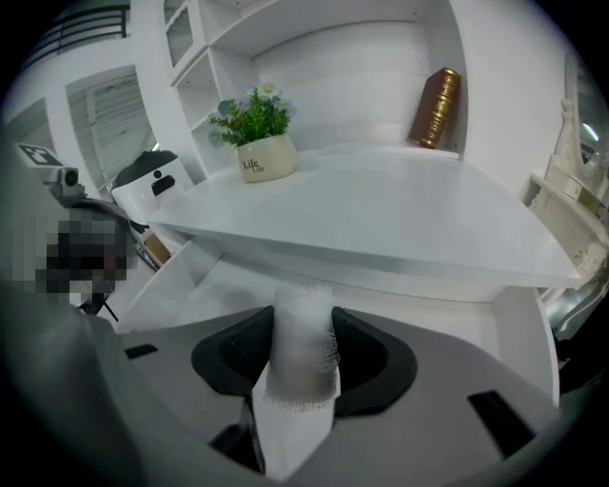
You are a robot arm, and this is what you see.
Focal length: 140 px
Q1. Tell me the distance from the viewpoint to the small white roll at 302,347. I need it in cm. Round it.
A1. 8

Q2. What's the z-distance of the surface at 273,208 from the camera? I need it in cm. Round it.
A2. 16

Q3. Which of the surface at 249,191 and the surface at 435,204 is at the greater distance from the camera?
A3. surface at 249,191

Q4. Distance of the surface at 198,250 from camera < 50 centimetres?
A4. Yes.

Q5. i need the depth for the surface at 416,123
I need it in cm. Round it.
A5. 30

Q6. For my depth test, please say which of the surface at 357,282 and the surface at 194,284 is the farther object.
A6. surface at 194,284

